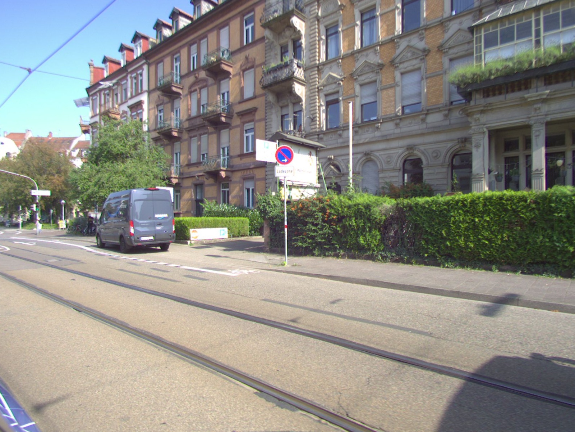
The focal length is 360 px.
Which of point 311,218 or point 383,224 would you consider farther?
point 311,218

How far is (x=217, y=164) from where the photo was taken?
2591cm

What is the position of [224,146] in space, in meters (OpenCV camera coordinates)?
(-4.53, -4.87, 25.76)

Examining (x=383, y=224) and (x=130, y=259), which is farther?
(x=130, y=259)

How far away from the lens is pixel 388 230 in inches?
434

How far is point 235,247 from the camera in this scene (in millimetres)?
17716

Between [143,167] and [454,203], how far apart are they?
72.8 ft

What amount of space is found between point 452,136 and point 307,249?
8.18 meters

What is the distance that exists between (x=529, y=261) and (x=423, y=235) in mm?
2596

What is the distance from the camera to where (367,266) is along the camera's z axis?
34.7ft

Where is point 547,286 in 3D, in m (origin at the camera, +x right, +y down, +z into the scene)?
(5.41, 1.41, 7.54)

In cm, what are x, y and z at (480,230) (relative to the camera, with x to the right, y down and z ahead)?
(493, 37, 924)

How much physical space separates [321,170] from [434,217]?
695 centimetres

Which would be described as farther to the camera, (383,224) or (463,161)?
(463,161)

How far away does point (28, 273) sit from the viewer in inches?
394

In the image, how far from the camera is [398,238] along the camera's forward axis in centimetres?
1090

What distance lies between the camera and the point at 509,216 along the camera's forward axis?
29.0ft

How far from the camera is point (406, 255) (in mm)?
10575

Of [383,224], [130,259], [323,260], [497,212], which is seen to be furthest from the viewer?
[130,259]

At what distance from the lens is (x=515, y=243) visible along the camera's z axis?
8749 millimetres

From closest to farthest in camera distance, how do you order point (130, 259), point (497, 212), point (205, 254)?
point (497, 212) < point (130, 259) < point (205, 254)

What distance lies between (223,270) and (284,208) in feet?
12.3

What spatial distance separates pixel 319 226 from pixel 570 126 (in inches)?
372
